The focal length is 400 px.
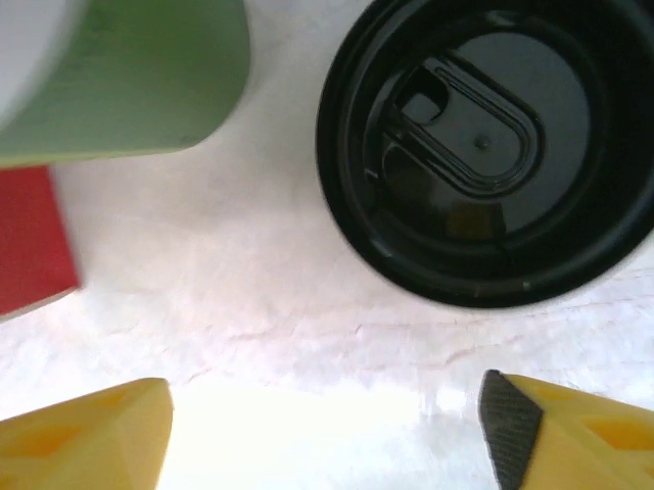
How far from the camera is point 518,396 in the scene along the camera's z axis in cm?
8.0

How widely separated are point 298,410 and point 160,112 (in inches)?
4.68

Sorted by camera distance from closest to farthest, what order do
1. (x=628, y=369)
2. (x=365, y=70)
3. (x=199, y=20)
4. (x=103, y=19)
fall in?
1. (x=103, y=19)
2. (x=199, y=20)
3. (x=365, y=70)
4. (x=628, y=369)

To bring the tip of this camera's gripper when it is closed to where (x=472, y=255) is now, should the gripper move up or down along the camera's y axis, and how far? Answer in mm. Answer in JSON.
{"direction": "up", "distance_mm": 32}

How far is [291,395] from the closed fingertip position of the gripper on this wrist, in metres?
0.068

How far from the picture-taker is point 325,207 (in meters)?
0.141

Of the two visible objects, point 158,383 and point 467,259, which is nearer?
point 158,383

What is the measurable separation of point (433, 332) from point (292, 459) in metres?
0.077

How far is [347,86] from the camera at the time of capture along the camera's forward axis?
10.6cm

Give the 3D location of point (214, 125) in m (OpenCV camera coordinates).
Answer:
(-0.033, -0.038, 0.124)

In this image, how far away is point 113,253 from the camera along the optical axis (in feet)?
0.507

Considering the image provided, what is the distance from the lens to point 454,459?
152mm

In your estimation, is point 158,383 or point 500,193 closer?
point 158,383

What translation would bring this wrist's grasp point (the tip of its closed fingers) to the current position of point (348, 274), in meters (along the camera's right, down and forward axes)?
(0.008, -0.025, 0.052)

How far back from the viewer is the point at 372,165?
12.1 centimetres

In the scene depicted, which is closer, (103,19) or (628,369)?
(103,19)

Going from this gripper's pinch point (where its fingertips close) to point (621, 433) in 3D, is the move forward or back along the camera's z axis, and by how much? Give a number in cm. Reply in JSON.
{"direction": "back", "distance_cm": 2.2}

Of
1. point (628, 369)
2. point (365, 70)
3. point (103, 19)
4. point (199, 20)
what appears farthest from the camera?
point (628, 369)

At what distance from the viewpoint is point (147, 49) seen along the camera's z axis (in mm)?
68

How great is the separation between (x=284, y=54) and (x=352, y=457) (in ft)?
0.497

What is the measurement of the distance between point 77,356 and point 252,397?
76mm

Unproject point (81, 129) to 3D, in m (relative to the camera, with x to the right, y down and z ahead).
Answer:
(-0.040, -0.020, 0.067)

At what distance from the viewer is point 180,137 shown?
4.34 inches

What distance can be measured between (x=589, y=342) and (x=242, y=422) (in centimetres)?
13.2

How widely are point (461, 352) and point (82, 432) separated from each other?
0.119 m

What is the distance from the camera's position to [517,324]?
5.50 inches

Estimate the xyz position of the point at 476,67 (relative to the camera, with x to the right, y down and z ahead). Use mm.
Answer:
(45, -52, 116)
